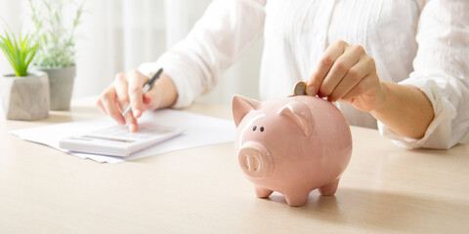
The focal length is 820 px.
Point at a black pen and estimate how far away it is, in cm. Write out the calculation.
Pixel: (146, 88)
Edge pixels: (122, 115), (162, 68)
Apparent size = √((162 − 122)² + (115 − 68)²) = 62 px
Actual size ≈ 11.5 cm
Distance = focal length × actual size ÷ apparent size = 820 × 11.5 ÷ 62 = 152.1 cm
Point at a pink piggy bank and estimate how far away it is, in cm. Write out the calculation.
Pixel: (291, 145)
Edge pixels: (234, 122), (346, 167)
Apparent size = √((346 − 234)² + (167 − 122)²) = 121 px
Actual size ≈ 15.3 cm
Distance = focal length × actual size ÷ apparent size = 820 × 15.3 ÷ 121 = 103.7 cm
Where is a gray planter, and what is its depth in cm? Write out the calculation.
Pixel: (60, 86)
Edge pixels: (58, 67), (62, 109)
Apparent size = √((62 − 58)² + (109 − 67)²) = 42 px
Actual size ≈ 8.1 cm
Distance = focal length × actual size ÷ apparent size = 820 × 8.1 ÷ 42 = 158.1 cm
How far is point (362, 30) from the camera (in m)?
1.517
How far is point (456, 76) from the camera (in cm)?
134.3
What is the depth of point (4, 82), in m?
1.458
